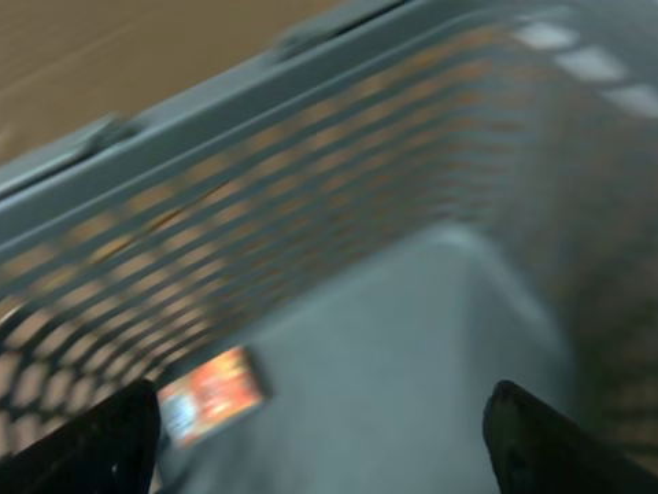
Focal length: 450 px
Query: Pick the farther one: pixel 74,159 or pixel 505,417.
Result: Pixel 74,159
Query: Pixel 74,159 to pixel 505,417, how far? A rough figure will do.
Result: 9 in
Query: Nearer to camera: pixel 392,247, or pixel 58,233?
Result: Pixel 58,233
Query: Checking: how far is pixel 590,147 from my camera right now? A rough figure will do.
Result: 11 in
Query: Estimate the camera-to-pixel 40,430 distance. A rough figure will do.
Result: 11 in
